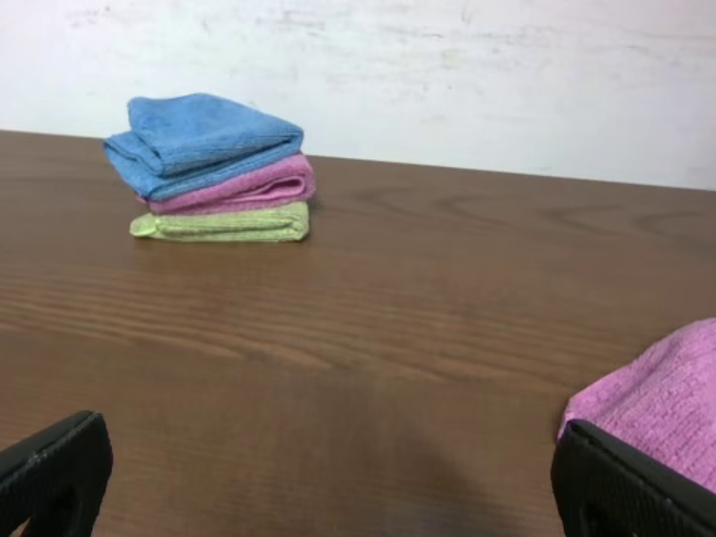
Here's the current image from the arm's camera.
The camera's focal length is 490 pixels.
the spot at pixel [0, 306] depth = 34.0 cm
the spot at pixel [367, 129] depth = 62.0 cm
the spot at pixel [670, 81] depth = 56.7 cm
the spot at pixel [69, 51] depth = 59.6 cm
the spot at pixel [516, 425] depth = 29.2 cm
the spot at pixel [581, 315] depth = 38.4 cm
